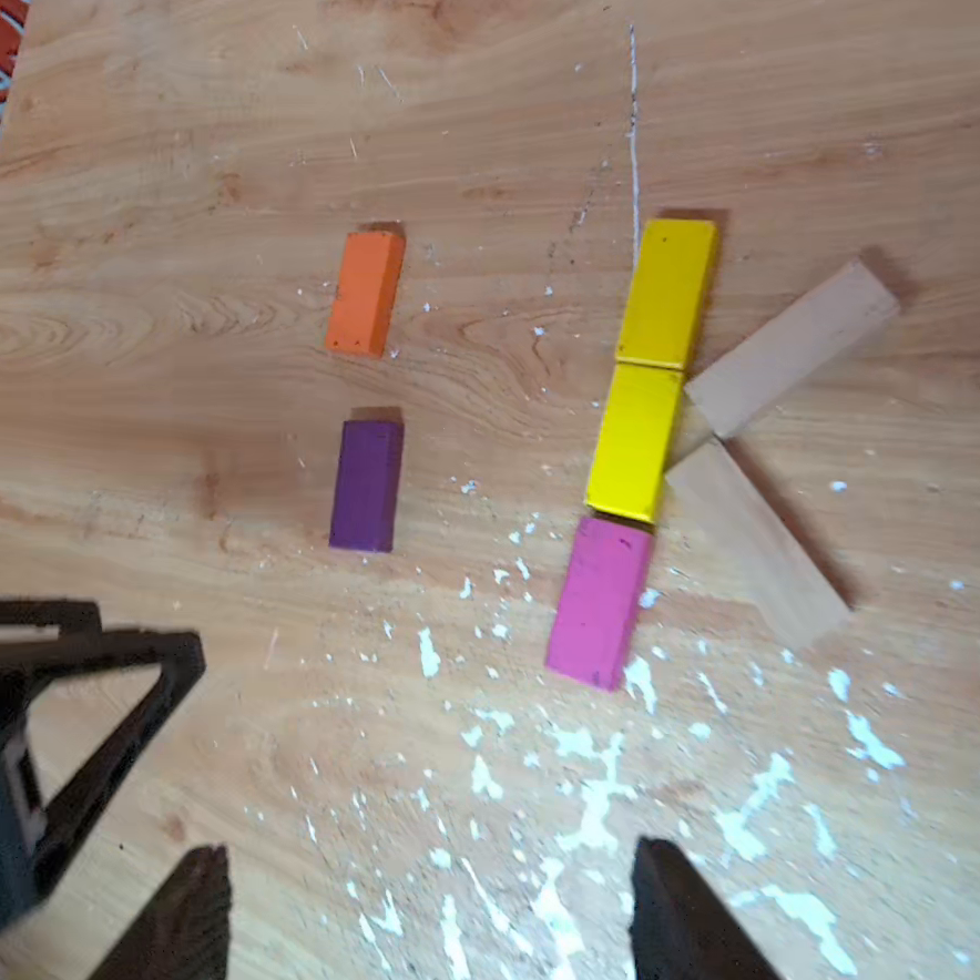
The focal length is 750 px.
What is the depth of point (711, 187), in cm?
32.5
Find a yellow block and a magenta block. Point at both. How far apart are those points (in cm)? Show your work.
Yellow block: pixel (660, 326), depth ≈ 31.0 cm
Magenta block: pixel (608, 567), depth ≈ 30.0 cm
Difference across the image ≈ 9.5 cm
Depth difference = 31.0 - 30.0 = 1.0 cm
Straight-line distance = √(difference across the image² + depth difference²) = √(9.5² + 1.0²) = 9.6 cm
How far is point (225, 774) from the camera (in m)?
0.390
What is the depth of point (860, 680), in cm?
26.3
